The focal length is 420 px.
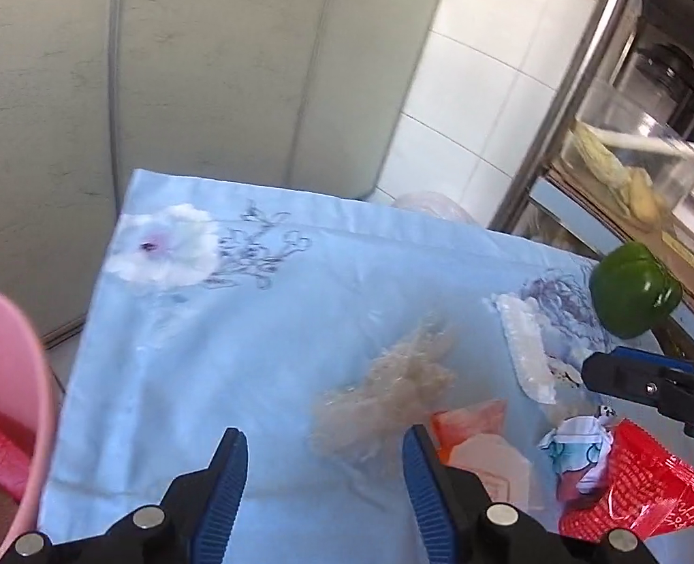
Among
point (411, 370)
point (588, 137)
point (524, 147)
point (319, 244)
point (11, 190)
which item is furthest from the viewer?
point (524, 147)

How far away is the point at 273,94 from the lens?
0.731 metres

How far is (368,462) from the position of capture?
20.4 centimetres

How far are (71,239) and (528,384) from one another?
66.0 cm

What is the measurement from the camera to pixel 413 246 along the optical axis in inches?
13.52

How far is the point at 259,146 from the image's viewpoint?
2.602 ft

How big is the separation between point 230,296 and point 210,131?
531 millimetres

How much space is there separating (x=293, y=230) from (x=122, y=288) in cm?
13.3

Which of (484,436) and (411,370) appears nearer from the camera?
(484,436)

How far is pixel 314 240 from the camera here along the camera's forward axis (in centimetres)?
31.4

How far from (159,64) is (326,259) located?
456mm

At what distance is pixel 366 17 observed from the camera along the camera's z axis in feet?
2.496

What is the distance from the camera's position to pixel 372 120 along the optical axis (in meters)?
1.024

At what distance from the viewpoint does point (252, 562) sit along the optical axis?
15.5cm

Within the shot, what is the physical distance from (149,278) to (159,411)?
9.4 centimetres

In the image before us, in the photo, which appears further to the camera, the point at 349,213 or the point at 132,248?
the point at 349,213

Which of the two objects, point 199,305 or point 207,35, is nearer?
point 199,305

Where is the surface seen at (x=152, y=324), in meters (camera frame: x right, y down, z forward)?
(-0.114, 0.023, 0.227)

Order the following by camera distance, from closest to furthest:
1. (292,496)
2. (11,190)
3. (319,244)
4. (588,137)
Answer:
(292,496) < (319,244) < (11,190) < (588,137)

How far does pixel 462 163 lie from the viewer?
1055 mm

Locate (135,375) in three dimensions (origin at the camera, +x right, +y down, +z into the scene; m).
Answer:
(-0.114, 0.048, 0.201)

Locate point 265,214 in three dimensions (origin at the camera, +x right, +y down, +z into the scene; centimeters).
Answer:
(-6.2, -5.3, 31.9)

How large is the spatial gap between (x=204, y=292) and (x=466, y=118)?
937mm
